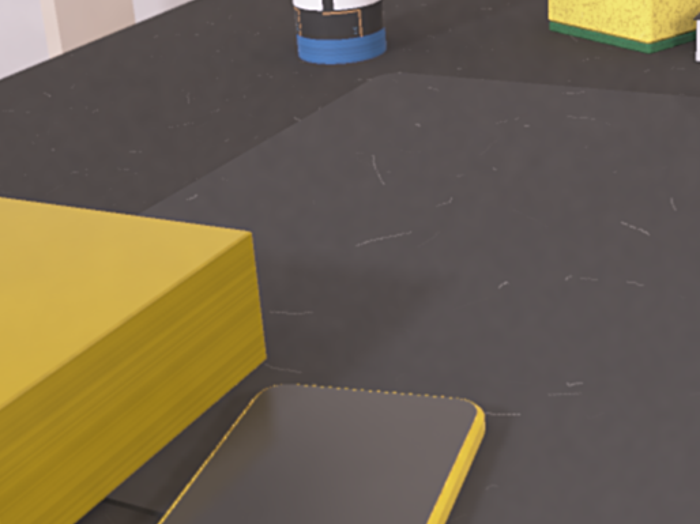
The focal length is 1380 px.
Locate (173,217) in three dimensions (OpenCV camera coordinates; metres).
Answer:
(-0.080, -0.021, 0.633)

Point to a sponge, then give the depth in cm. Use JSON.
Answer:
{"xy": [628, 4], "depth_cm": 82.2}

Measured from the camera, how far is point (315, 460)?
41.6 cm

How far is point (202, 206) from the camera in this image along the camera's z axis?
64.2cm

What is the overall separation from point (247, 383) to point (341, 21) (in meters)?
0.411

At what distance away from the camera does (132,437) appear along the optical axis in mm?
431

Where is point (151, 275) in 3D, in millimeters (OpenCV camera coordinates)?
(-64, 4, 448)

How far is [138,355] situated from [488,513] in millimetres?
117

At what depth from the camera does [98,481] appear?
16.48 inches

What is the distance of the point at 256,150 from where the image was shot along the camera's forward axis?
2.327 ft

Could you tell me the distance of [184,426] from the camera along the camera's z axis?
0.455 meters

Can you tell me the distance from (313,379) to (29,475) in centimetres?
12.0

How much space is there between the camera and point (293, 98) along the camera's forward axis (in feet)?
2.608

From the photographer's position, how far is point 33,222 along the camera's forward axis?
1.640 feet
